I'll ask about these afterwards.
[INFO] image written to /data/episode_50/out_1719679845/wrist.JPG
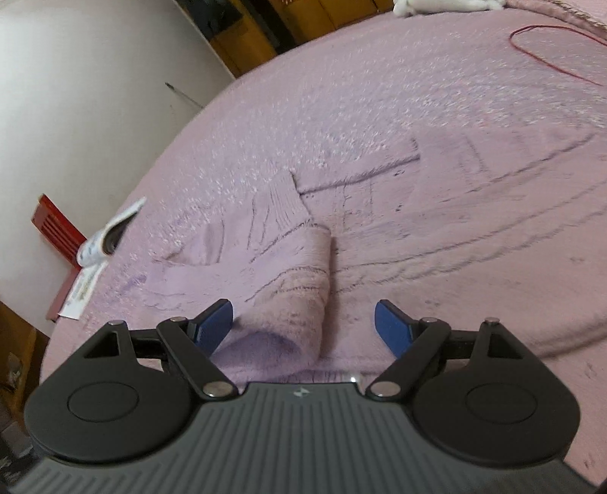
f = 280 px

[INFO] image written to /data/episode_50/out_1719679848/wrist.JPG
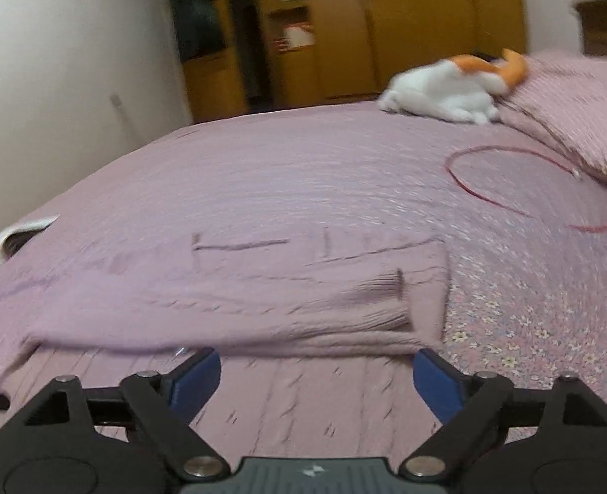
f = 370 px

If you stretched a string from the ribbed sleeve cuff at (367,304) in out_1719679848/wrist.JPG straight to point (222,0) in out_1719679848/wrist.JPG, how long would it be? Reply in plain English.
Straight line: 324.6 cm.
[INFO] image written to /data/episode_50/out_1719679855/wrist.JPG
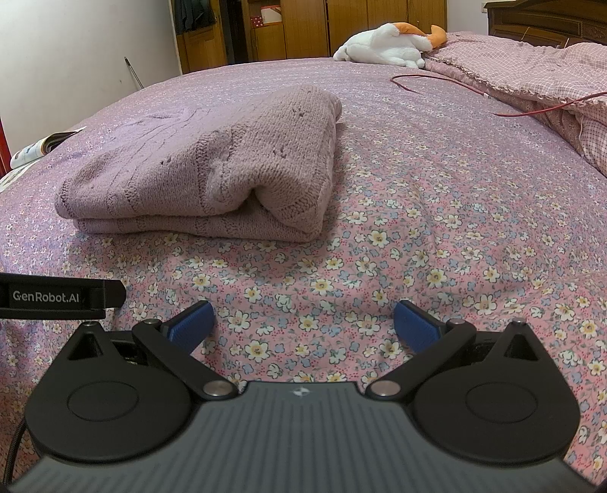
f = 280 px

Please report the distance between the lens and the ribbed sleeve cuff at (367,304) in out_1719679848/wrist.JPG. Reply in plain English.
I'd estimate 32.8 cm.
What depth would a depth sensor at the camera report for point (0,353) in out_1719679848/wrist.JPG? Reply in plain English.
34.2 cm.
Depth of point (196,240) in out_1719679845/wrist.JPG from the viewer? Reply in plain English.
About 35.1 cm from the camera.
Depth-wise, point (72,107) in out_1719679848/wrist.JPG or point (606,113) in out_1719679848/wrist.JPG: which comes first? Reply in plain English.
Point (606,113) in out_1719679848/wrist.JPG is closer to the camera.
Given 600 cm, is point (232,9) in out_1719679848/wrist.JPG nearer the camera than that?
yes
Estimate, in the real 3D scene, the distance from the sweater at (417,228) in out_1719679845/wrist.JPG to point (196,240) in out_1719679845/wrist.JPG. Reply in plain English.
The distance is about 27.0 cm.
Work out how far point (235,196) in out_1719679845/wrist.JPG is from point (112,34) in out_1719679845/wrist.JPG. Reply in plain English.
270.7 cm
